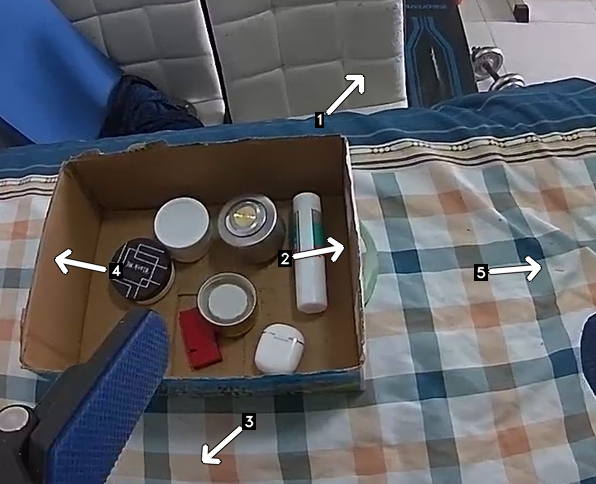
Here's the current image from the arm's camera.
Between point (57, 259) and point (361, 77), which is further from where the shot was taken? point (361, 77)
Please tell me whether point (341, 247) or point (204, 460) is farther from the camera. point (341, 247)
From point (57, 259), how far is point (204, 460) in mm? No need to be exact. roughly 260 mm
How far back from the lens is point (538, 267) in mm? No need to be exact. roughly 514 mm
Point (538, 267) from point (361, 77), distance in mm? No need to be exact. roughly 632 mm
